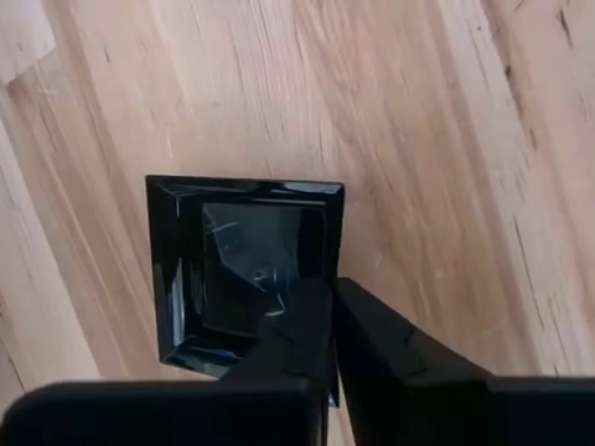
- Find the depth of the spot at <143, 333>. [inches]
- About 6.1 inches from the camera.
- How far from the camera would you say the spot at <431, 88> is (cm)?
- 10.3 centimetres, roughly.
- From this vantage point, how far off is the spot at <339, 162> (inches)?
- Maybe 4.5 inches.
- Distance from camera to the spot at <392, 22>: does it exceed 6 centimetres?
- yes
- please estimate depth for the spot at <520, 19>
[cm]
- Estimated at 9.3 centimetres.
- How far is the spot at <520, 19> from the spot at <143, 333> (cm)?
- Approximately 15.8 centimetres.
